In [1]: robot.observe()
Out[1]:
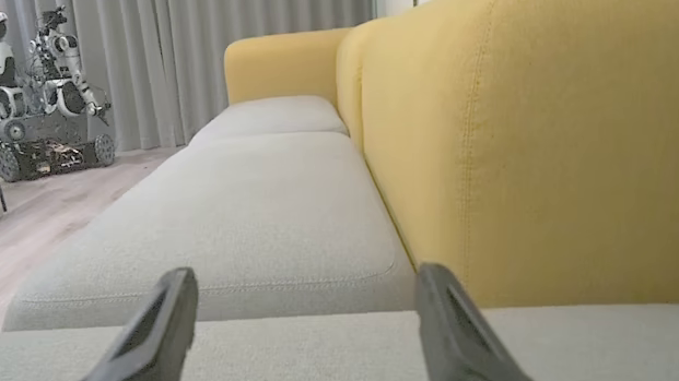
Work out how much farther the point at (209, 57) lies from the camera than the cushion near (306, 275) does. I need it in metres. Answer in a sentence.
I'd say 3.04 m.
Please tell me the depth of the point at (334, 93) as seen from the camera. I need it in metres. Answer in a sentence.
Its depth is about 2.89 m.
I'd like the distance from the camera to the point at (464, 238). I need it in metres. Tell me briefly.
Roughly 0.62 m.
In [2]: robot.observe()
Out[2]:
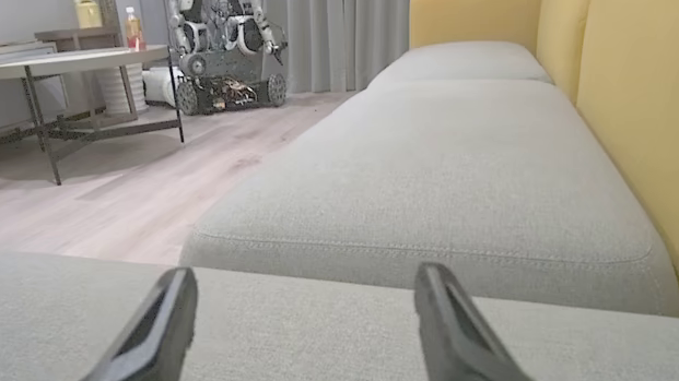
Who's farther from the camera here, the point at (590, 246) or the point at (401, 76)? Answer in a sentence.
It's the point at (401, 76).
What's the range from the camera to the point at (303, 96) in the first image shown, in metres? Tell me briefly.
Roughly 2.79 m.
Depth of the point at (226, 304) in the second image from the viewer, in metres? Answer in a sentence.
The depth is 0.39 m.
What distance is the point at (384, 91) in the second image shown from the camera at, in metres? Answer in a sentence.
The camera is 1.42 m from the point at (384, 91) in the second image shown.
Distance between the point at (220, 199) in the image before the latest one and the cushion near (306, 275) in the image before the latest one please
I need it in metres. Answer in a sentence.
I get 0.31 m.
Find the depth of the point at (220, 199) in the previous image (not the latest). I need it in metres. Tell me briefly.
Looks like 0.92 m.
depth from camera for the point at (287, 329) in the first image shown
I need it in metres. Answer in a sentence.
I'd estimate 0.48 m.
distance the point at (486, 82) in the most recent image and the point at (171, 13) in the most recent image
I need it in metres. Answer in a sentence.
It comes to 2.80 m.
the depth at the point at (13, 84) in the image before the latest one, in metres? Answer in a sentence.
The point at (13, 84) in the image before the latest one sits about 3.40 m away.
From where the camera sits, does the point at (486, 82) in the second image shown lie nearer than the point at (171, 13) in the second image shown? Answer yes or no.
Yes.
